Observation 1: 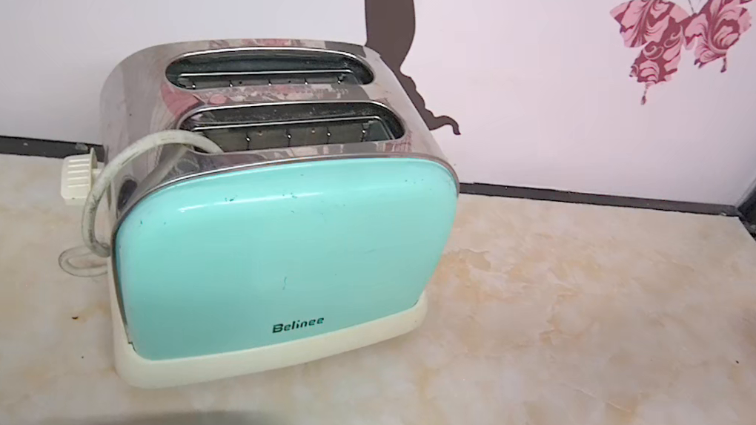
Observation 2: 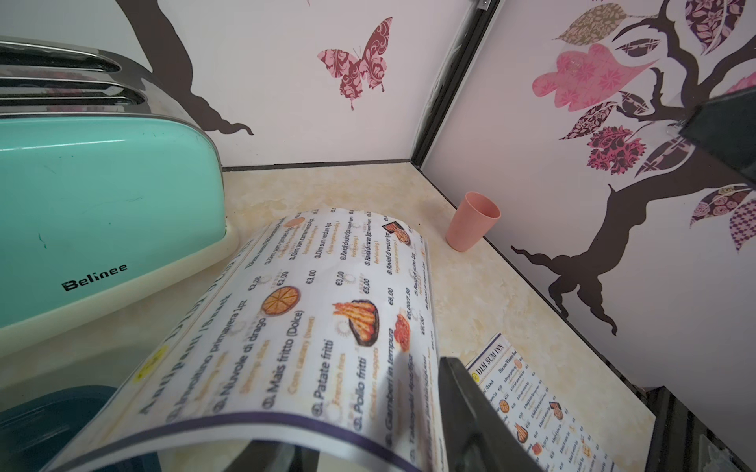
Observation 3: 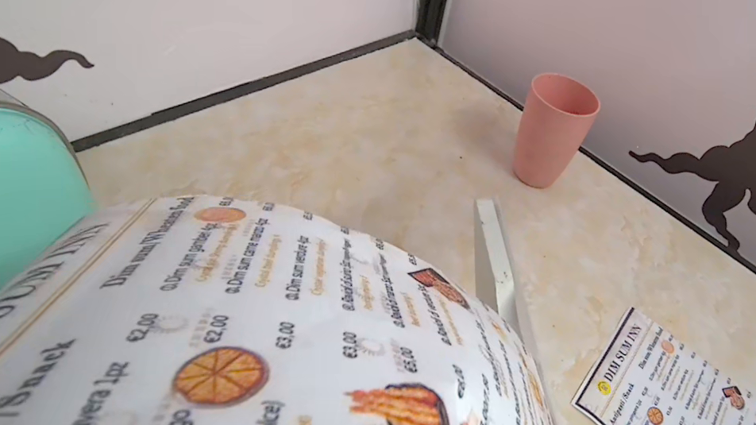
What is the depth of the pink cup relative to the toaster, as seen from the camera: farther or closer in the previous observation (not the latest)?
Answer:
farther
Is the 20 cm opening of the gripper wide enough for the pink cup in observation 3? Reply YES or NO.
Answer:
YES
